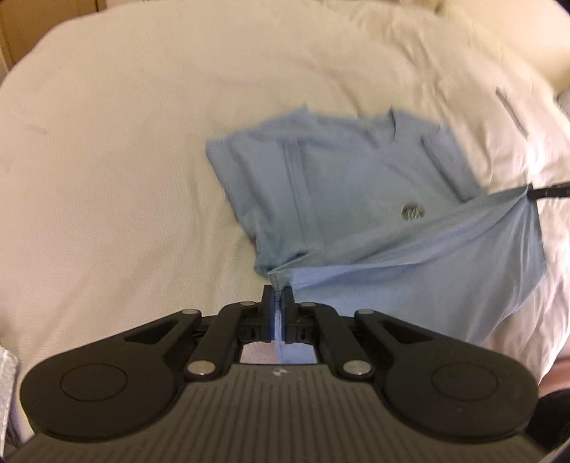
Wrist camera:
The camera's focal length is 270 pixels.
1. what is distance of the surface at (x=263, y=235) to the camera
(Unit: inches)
about 10.4 inches
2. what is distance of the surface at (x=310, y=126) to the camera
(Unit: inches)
about 13.9 inches
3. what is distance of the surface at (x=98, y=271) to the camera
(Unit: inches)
about 8.6 inches
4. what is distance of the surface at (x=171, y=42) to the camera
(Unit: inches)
about 16.3 inches
